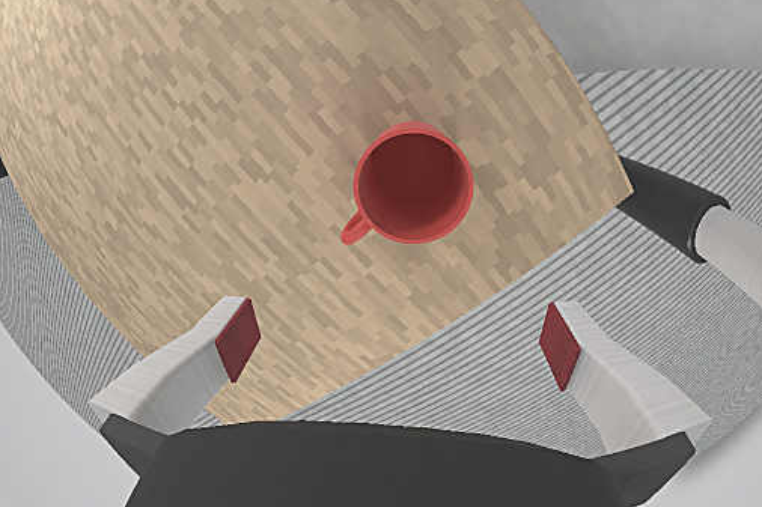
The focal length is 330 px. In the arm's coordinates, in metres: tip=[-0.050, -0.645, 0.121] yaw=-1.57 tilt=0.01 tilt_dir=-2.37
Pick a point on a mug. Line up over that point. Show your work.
Mug: at (410, 185)
Going straight down, the gripper lands at: (406, 173)
Error right in the image ≈ 0.003 m
Error up in the image ≈ -0.011 m
Image right, in the arm's axes = (cos(yaw), sin(yaw)) = (cos(-1.57), sin(-1.57)) = (0.001, -1.000)
Image up, in the arm's axes = (-sin(yaw), cos(yaw)) = (1.000, 0.001)
Move = error right × image right + error up × image up = 0.003 × (0.001, -1.000) + (-0.011) × (1.000, 0.001) = (-0.011, -0.003) m
Target = tip + move = (-0.050, -0.645) + (-0.011, -0.003) = (-0.061, -0.648) m
Distance to move = √((-0.011)² + (-0.003)²) = 0.011 m
Lined up before moving (within 0.02 m)? 0.011 < 0.02, so yes
